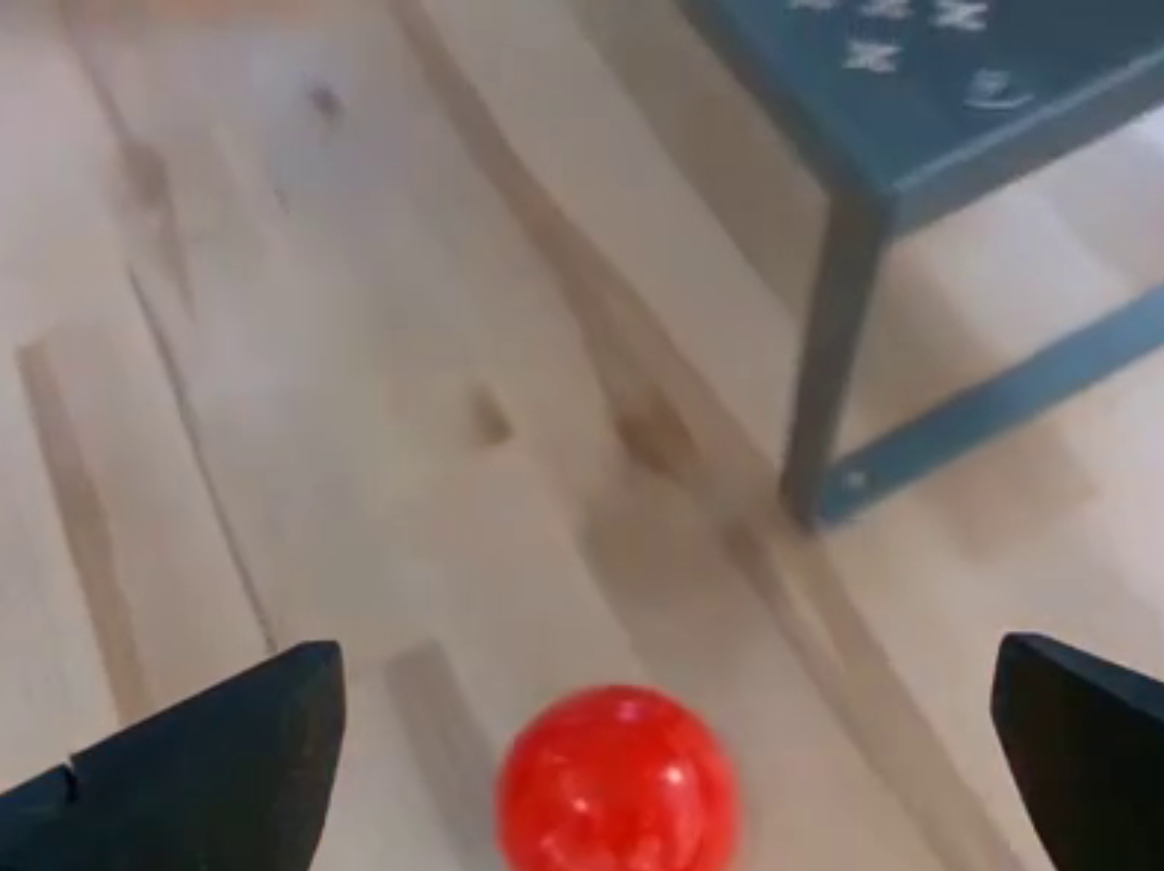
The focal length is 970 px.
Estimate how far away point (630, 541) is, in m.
0.26
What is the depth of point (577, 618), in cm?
25.7
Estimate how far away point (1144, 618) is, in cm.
24.3
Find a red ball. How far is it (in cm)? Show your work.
Pixel: (615, 807)
Endpoints: (497, 813), (740, 813)
Size in the image = 740 - 497 = 243 px
Actual size ≈ 5.2 cm
Distance from the camera = focal length * actual size / size in the image = 970 * 5.2 / 243 = 20.8 cm
